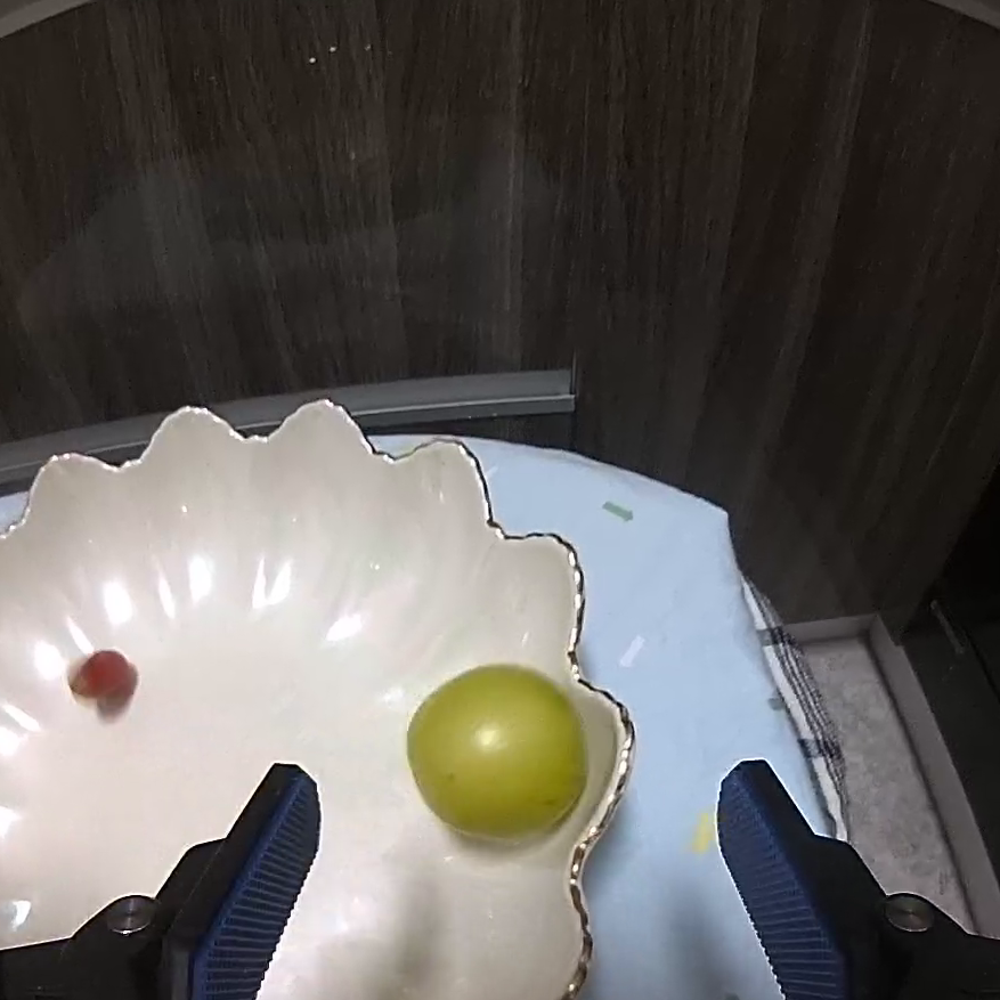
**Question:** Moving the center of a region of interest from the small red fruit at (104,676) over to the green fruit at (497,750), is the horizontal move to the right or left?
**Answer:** right

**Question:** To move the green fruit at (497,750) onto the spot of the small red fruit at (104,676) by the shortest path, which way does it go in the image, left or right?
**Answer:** left

